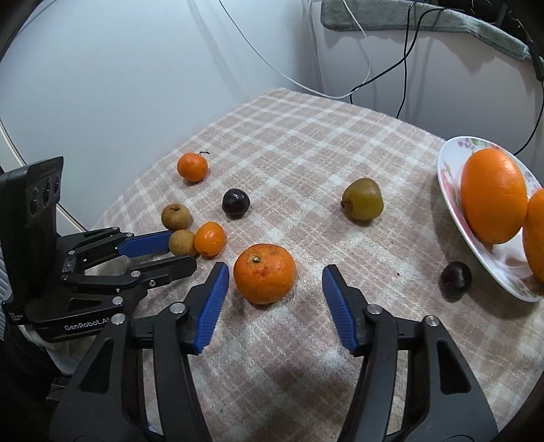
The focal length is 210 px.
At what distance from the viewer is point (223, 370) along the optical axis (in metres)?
0.11

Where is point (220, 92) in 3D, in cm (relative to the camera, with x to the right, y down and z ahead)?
(-9.6, -21.9, 32.2)

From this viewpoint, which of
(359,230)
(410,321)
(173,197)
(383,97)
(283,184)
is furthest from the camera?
(383,97)

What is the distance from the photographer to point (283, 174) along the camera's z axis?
20.8cm

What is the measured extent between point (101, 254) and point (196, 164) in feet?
0.46

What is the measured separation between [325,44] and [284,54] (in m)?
0.11

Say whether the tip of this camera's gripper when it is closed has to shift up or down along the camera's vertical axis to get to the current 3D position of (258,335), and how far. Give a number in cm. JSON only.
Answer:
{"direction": "down", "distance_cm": 4.1}

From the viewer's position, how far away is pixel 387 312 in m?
0.07

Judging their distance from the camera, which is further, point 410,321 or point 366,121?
point 366,121

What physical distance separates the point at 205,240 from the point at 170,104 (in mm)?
259

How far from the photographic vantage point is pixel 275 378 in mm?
98

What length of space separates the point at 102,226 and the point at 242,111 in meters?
0.30

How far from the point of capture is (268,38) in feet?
1.01

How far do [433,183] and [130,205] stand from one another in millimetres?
362

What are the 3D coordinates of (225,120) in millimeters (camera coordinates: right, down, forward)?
(-82, -159, 324)

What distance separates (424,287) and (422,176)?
0.368ft

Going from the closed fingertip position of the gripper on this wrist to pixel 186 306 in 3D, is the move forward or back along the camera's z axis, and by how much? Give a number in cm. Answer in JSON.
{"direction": "back", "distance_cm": 5.4}

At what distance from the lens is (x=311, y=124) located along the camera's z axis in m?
0.26

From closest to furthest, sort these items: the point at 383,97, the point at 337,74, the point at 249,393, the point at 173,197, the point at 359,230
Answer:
the point at 249,393
the point at 359,230
the point at 173,197
the point at 383,97
the point at 337,74

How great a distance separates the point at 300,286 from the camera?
13.4cm

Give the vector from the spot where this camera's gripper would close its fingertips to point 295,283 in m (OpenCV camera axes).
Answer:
(0.014, 0.010, 0.007)

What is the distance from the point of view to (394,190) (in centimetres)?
16.3

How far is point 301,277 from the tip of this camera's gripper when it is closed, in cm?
2.1

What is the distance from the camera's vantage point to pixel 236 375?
102 millimetres

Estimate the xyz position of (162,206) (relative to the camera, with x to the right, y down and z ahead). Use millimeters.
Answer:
(-130, -9, 221)
